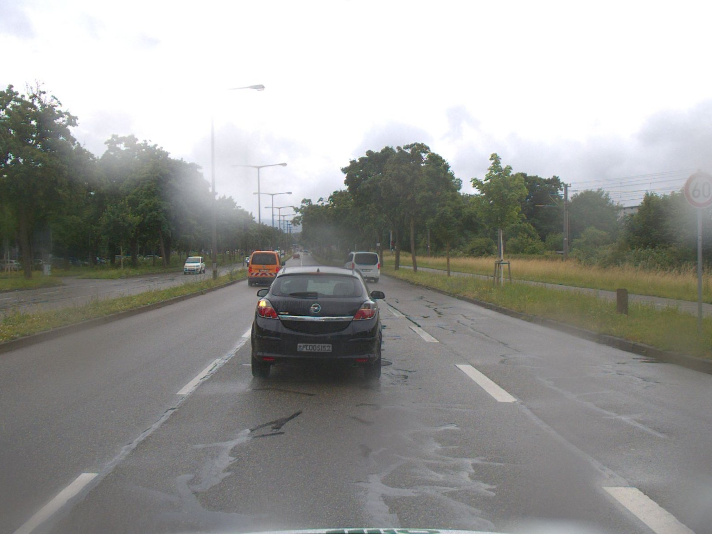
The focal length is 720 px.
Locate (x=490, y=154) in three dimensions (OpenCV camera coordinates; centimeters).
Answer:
(547, -436, 2934)

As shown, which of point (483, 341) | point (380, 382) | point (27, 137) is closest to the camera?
point (380, 382)

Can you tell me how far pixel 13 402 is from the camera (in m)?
7.52

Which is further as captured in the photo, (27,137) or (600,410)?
(27,137)

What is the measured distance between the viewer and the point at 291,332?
27.2ft

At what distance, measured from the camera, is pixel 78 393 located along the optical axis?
7.94 metres

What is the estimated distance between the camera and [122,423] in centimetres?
659

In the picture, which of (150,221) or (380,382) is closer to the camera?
(380,382)

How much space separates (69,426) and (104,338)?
7260 mm

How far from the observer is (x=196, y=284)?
105 feet

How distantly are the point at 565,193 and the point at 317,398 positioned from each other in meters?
75.2

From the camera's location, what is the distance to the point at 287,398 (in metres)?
8.00

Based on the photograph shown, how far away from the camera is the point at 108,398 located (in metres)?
7.67

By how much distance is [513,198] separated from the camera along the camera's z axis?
29.0 m

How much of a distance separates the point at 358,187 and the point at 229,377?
55.6 metres

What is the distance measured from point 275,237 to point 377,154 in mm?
27629

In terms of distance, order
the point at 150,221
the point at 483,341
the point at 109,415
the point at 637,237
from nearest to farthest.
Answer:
the point at 109,415
the point at 483,341
the point at 637,237
the point at 150,221

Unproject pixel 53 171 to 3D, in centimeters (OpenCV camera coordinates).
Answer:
(-1795, -538, 4229)

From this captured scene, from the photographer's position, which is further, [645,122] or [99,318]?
[99,318]

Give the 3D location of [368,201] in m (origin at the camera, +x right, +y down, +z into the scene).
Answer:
(1.10, -5.64, 64.71)

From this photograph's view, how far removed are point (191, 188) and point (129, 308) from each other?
2361 inches

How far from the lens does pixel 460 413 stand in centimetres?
747

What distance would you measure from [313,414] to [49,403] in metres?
2.76
